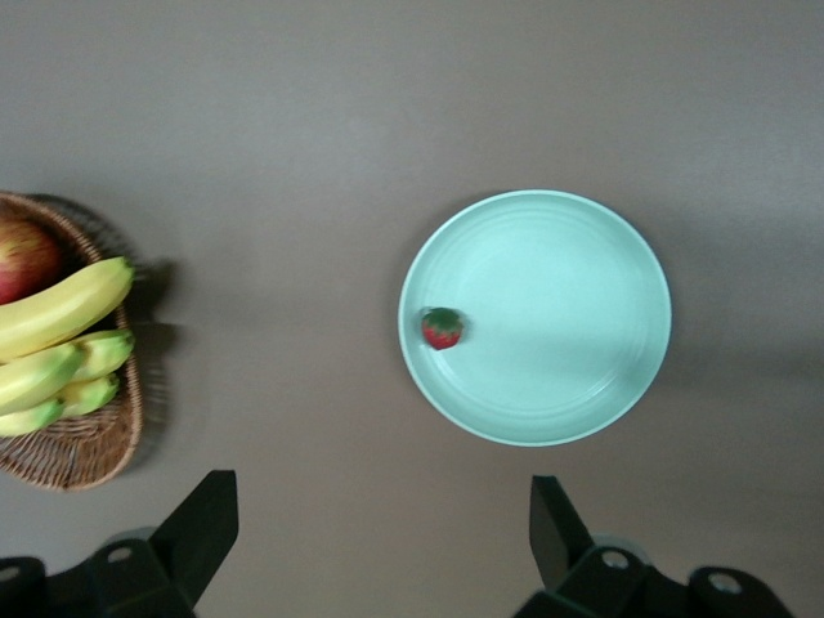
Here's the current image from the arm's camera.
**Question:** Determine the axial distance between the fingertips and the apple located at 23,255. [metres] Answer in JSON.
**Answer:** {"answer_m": 0.229}

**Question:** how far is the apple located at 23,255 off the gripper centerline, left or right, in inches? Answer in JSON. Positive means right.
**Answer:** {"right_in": -11.6}

